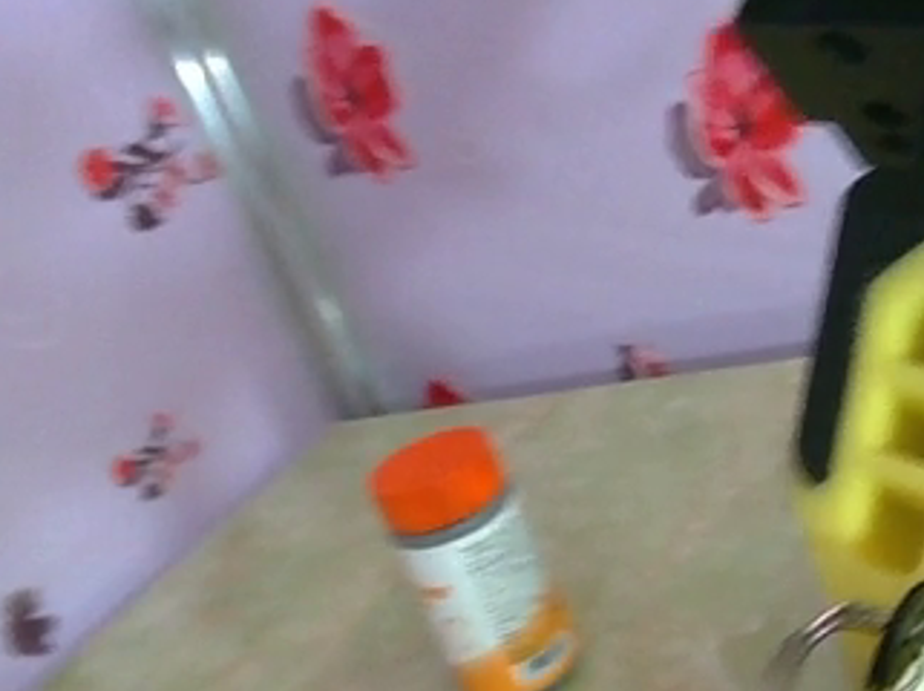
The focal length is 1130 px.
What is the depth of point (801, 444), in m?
0.14
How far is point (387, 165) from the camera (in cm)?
79.3
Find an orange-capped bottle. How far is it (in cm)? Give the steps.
Pixel: (470, 565)
Opposite edges: (418, 595), (535, 540)
Size in the image = √((535 - 418)² + (595 - 540)²) = 129 px
True size ≈ 5.1 cm
Distance from the camera = focal length · true size / size in the image = 1130 · 5.1 / 129 = 44.7 cm
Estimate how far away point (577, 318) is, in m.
0.81
